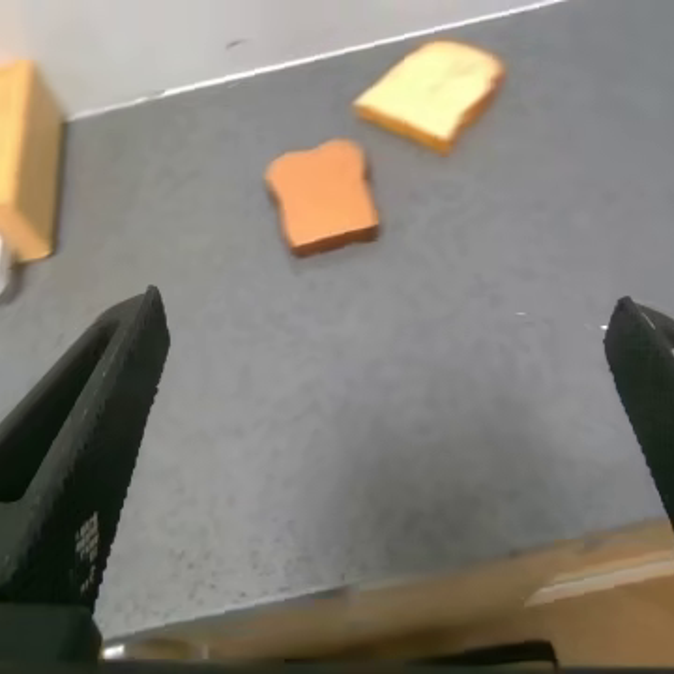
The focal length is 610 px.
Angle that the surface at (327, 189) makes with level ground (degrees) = 2°
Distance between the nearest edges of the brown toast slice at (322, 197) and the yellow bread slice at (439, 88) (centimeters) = 4.3cm
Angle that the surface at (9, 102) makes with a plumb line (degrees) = 88°
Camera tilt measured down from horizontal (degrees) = 59°
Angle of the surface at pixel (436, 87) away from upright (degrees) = 90°
